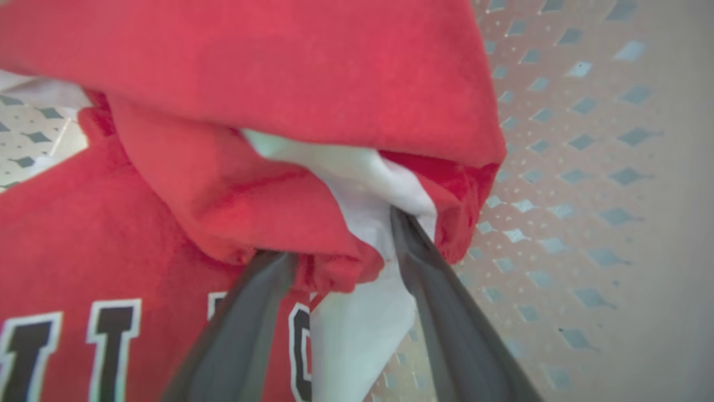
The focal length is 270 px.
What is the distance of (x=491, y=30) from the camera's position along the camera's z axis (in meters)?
0.184
